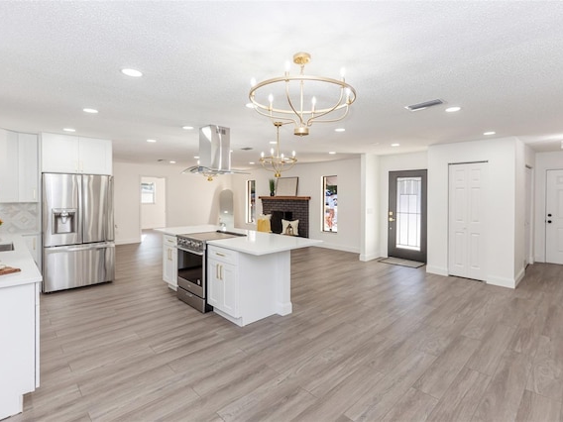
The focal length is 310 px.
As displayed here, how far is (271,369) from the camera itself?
8.69ft

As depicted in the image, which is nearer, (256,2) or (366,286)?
(256,2)

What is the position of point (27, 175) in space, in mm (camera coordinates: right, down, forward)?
(-3869, -537, 4853)

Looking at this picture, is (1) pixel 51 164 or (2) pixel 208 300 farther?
(1) pixel 51 164

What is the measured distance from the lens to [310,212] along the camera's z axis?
357 inches

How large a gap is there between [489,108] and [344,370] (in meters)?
3.06

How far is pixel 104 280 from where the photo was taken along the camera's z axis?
5219 millimetres

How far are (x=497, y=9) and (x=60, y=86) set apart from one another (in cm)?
330

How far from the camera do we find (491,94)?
9.39 ft

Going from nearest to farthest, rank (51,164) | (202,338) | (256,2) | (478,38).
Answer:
1. (256,2)
2. (478,38)
3. (202,338)
4. (51,164)

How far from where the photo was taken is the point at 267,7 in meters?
1.59

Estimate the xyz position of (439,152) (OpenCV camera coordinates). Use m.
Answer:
(2.89, -1.08, 5.61)

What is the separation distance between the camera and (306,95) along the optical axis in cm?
294

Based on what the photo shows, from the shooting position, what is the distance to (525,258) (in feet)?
20.8

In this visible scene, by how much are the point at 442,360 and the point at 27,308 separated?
3.32m

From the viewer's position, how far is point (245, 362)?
2775 millimetres

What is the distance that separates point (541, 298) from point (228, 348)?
14.5ft

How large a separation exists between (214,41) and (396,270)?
5.37m

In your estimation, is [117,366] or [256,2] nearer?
[256,2]

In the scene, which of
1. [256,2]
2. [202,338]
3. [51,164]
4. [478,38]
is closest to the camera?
[256,2]

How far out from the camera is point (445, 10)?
5.19ft

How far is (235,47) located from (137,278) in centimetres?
475

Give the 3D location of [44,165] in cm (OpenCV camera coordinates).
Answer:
(-354, -67, 475)
